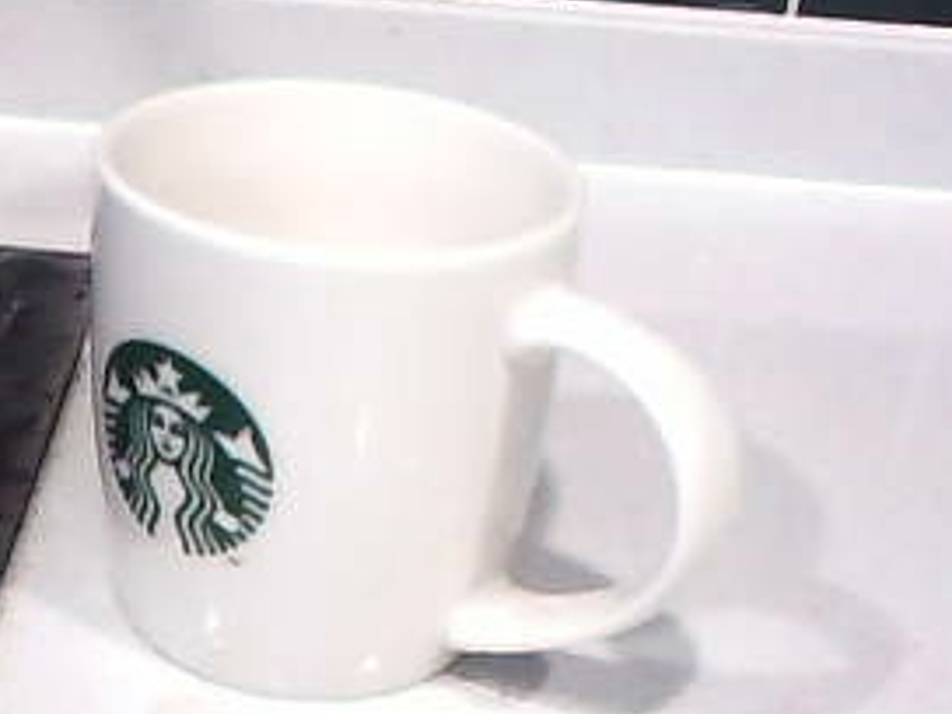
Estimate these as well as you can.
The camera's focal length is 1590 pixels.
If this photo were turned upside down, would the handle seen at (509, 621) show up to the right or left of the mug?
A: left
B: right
A: left
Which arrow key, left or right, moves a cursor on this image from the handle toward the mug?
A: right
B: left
B: left
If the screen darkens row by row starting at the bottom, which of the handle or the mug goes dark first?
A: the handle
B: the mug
A: the handle
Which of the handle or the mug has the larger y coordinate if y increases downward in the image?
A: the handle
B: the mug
A: the handle
